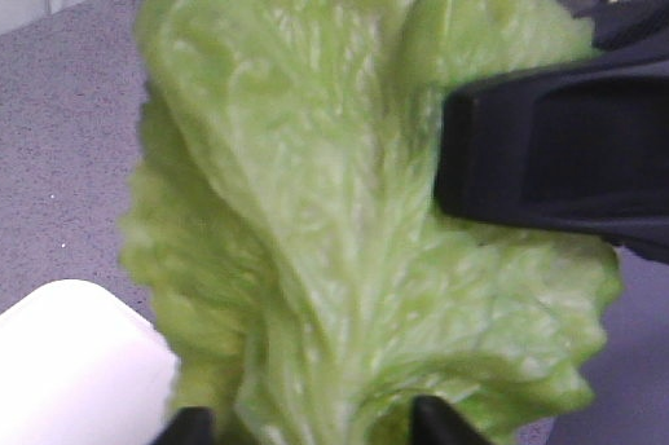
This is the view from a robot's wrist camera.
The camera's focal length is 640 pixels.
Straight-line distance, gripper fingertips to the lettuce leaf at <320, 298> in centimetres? approximately 2.9 centimeters
